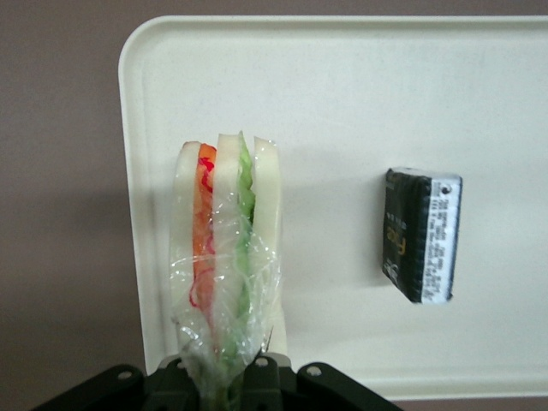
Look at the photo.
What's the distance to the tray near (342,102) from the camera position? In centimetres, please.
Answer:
Approximately 22.0 centimetres.
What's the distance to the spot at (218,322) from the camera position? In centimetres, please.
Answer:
Approximately 11.8 centimetres.
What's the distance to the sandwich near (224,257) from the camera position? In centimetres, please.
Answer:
Approximately 12.7 centimetres.
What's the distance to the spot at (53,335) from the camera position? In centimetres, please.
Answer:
Approximately 24.6 centimetres.
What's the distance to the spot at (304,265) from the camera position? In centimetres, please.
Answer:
Approximately 23.9 centimetres.
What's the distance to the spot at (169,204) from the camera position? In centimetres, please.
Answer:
Approximately 22.9 centimetres.
